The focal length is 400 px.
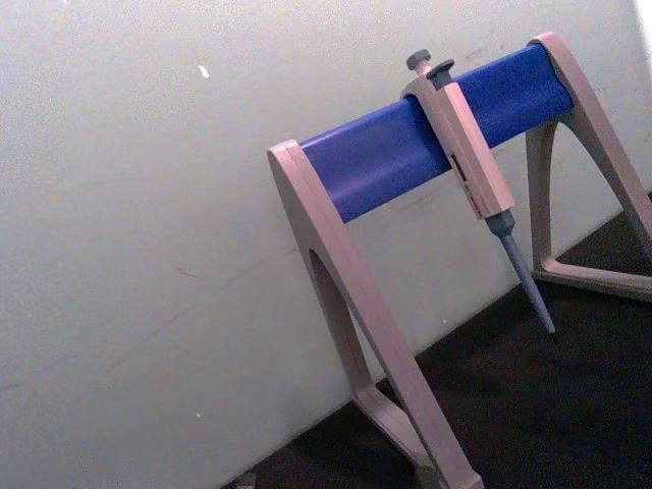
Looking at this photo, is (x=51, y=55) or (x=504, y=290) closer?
(x=51, y=55)

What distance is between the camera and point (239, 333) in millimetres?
395

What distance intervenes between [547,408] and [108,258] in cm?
34.7

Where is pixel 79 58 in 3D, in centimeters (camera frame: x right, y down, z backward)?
(-19.0, -13.8, -30.4)

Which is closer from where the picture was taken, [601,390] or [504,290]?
[601,390]

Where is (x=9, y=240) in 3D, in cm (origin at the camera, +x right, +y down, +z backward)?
(-25.3, 0.2, -31.6)

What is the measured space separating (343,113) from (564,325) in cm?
26.0

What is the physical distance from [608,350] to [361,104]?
0.283 m

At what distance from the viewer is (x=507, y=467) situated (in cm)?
21.6

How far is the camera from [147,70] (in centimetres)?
32.1

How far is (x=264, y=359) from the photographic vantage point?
1.338 ft

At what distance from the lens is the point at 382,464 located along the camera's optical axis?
0.907 ft

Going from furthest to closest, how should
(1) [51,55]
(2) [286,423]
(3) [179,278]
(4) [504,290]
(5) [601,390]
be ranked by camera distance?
(4) [504,290], (2) [286,423], (3) [179,278], (1) [51,55], (5) [601,390]

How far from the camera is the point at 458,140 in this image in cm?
20.2

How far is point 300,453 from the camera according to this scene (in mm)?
314

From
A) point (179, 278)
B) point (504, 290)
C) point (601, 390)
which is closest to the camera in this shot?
point (601, 390)

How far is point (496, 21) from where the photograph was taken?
0.417 meters

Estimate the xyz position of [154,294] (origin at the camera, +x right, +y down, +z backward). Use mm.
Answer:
(-157, 51, -362)

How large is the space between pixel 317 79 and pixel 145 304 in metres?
0.257

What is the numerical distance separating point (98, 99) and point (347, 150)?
0.233 meters

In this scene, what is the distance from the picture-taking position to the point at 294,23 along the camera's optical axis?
350mm

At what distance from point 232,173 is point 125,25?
0.139 meters

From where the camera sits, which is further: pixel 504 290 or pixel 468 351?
pixel 504 290
